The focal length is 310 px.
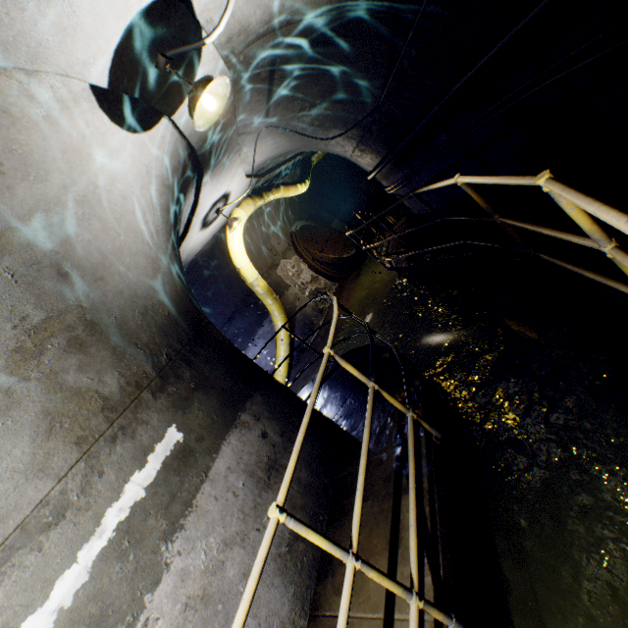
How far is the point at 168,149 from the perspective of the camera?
360 centimetres

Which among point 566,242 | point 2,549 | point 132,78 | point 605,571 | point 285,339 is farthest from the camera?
point 285,339

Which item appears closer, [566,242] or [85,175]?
[85,175]

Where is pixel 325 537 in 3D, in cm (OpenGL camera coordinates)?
(6, -116, -163)

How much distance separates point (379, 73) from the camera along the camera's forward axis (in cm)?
429

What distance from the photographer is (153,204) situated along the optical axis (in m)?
3.46

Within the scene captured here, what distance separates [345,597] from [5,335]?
2.58m

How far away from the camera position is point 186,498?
2.59 metres

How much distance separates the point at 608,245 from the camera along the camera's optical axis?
1.57m

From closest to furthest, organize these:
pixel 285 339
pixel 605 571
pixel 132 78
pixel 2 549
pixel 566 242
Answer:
pixel 2 549
pixel 605 571
pixel 132 78
pixel 566 242
pixel 285 339

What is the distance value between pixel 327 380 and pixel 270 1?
203 inches

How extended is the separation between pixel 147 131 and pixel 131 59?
0.82m

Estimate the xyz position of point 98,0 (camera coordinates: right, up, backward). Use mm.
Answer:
(-1274, 1855, -1857)

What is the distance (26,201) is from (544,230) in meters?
3.50

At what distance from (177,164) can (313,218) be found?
11.0 meters

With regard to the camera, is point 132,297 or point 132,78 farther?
point 132,297

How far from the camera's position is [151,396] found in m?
2.84

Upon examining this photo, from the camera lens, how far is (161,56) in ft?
8.25

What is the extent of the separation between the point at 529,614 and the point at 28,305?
4119mm

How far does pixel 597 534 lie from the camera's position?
227 centimetres

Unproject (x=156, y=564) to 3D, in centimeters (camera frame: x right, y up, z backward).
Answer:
(-113, -180, -225)

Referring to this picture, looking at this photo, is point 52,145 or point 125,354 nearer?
point 52,145

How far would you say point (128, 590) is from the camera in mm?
2096
